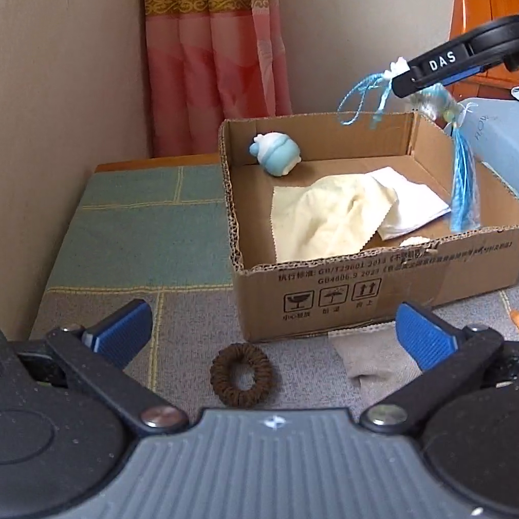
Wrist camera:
From the camera's view, relative to the white cloth at <412, 202>, the small blue plush is on the left.
The vertical direction in the picture that takes the brown hair scrunchie to the cardboard box at <382, 279> is up.
The way the brown hair scrunchie must go, vertically in the frame, to land at the small blue plush is up.
If the yellow cloth at <319, 213> were picked up and set down at the white cloth at <412, 202>, it would have traveled across the image to the right.
